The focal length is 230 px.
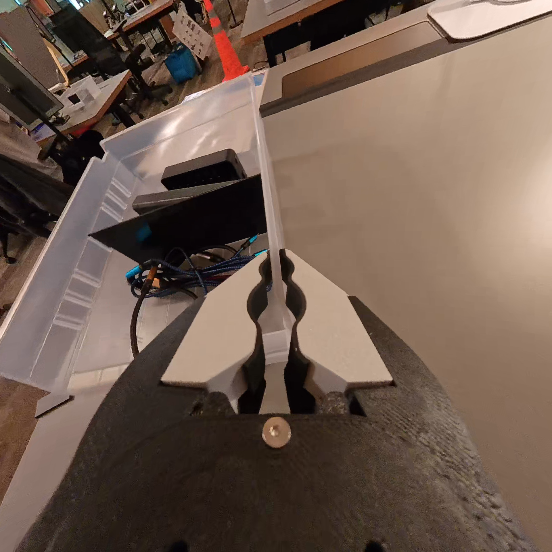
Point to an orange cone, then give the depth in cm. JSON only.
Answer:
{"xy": [227, 51], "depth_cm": 261.5}

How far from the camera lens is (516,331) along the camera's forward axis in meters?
0.159

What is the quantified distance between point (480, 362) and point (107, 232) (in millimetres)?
331

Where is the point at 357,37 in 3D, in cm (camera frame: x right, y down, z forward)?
(15.4, -45.2, 43.9)

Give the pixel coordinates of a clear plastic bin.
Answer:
(89, 268)

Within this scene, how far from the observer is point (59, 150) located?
1.580 meters

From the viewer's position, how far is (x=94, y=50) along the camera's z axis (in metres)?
2.695

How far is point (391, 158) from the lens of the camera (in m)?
0.269

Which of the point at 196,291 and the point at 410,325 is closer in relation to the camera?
the point at 410,325

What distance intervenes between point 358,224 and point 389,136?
140mm

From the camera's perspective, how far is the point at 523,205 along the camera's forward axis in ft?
0.647

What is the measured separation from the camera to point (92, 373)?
0.718ft

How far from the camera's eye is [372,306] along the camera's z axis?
0.645ft

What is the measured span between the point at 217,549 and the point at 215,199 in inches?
8.35

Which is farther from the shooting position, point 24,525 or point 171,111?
point 171,111

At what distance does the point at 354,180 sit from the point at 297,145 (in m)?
0.119

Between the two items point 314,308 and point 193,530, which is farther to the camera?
point 314,308

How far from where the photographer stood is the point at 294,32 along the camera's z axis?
4.210 feet

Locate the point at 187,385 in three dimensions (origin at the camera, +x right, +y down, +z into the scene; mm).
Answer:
(-24, 30, 64)
